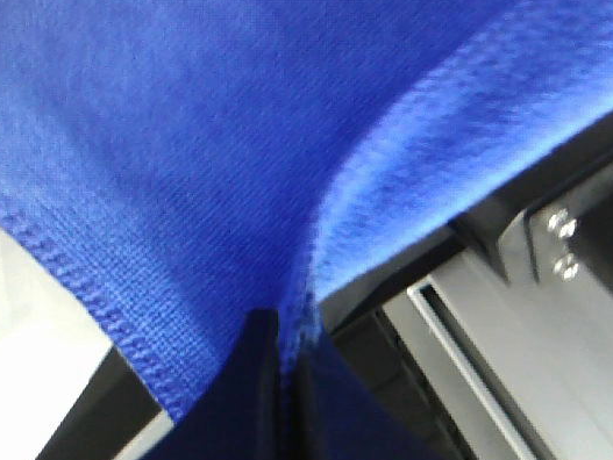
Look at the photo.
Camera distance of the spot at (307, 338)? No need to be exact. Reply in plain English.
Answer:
The camera sees the spot at (307, 338) at a depth of 103 millimeters.
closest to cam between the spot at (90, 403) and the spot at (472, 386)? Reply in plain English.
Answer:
Out of the spot at (90, 403) and the spot at (472, 386), closest to the camera is the spot at (90, 403).
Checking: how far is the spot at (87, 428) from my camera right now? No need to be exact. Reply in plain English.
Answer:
The range from the camera to the spot at (87, 428) is 253 millimeters.
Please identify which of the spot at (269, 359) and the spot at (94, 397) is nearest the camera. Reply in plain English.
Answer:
The nearer to the camera, of the spot at (269, 359) and the spot at (94, 397), is the spot at (269, 359).
